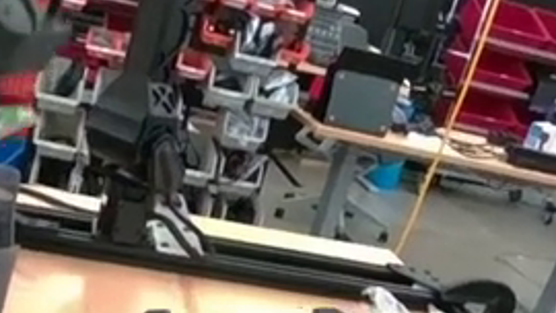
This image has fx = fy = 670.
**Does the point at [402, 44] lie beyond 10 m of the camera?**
Nope.

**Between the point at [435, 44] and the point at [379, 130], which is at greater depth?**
The point at [435, 44].

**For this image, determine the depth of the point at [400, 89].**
2.3 m.

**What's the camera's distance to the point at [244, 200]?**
2.4 m.

